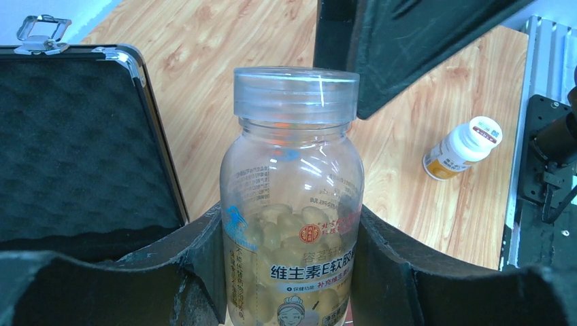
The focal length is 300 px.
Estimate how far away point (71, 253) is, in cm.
31.1
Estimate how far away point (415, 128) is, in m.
0.458
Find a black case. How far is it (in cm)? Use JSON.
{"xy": [92, 203], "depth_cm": 29.7}
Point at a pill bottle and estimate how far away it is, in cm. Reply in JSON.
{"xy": [293, 173], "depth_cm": 8.3}
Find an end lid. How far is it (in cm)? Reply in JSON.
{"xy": [283, 94], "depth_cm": 7.6}
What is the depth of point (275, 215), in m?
0.084
